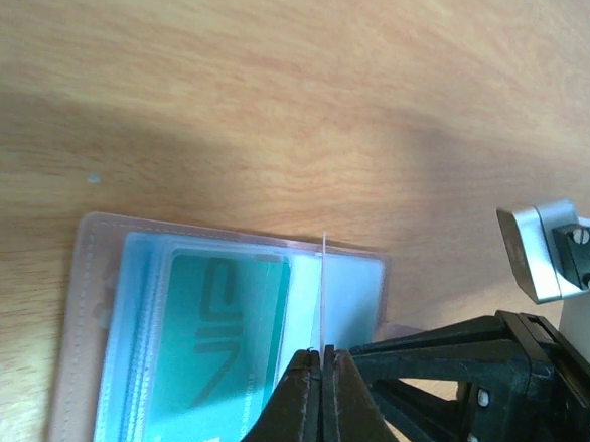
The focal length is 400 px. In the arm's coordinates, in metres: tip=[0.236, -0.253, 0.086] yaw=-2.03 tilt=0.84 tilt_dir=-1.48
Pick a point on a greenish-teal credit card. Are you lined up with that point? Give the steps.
Greenish-teal credit card: at (216, 347)
Going straight down, the gripper lands at: (197, 317)
Gap right in the picture ≈ 0.008 m
Gap up in the picture ≈ -0.014 m
Picture right, in the arm's axes = (cos(yaw), sin(yaw)) = (cos(-2.03), sin(-2.03)) = (-0.443, -0.896)
Picture up, in the arm's axes = (-sin(yaw), cos(yaw)) = (0.896, -0.443)
Move = gap right × picture right + gap up × picture up = 0.008 × (-0.443, -0.896) + (-0.014) × (0.896, -0.443) = (-0.016, -0.001) m
Goal = tip + move = (0.236, -0.253) + (-0.016, -0.001) = (0.220, -0.254) m
Distance to move = √((-0.016)² + (-0.001)²) = 0.016 m
Lined up (within 0.02 m)? 0.016 < 0.02, so yes
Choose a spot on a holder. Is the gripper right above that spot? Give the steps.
Holder: at (76, 326)
Going straight down, the gripper lands at: (197, 317)
Gap right in the picture ≈ -0.037 m
Gap up in the picture ≈ 0.000 m
Picture right, in the arm's axes = (cos(yaw), sin(yaw)) = (cos(-2.03), sin(-2.03)) = (-0.443, -0.896)
Picture up, in the arm's axes = (-sin(yaw), cos(yaw)) = (0.896, -0.443)
Move = gap right × picture right + gap up × picture up = -0.037 × (-0.443, -0.896) + 0.000 × (0.896, -0.443) = (0.016, 0.033) m
Goal = tip + move = (0.236, -0.253) + (0.016, 0.033) = (0.252, -0.220) m
Distance to move = √(0.016² + 0.033²) = 0.037 m
Lined up (within 0.02 m)? 0.037 ≥ 0.02, so no
